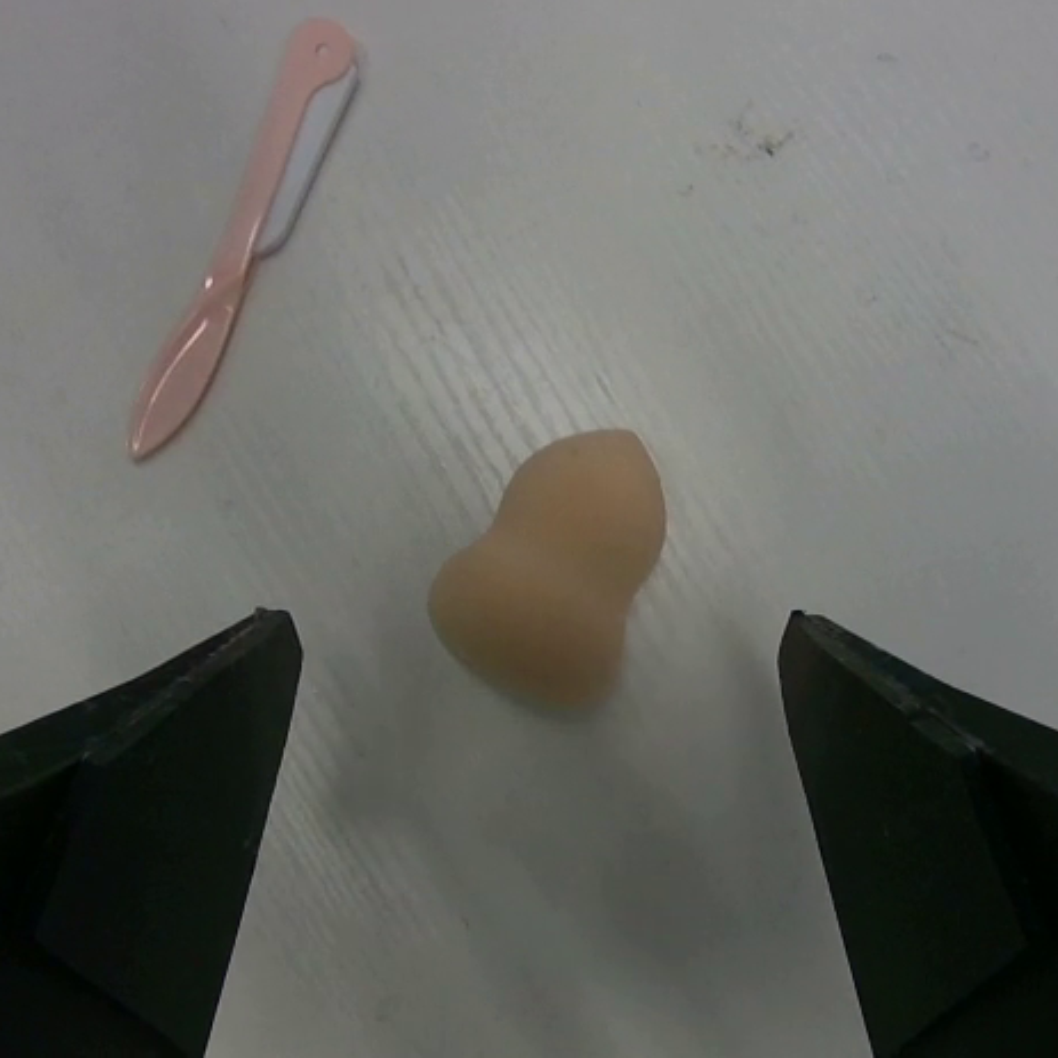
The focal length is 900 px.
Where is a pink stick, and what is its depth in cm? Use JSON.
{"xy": [245, 270], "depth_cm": 19.6}
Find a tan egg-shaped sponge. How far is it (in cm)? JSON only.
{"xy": [551, 570], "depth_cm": 16.0}
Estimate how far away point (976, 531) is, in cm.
19.2
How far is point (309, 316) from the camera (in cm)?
19.6
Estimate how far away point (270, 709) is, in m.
0.137
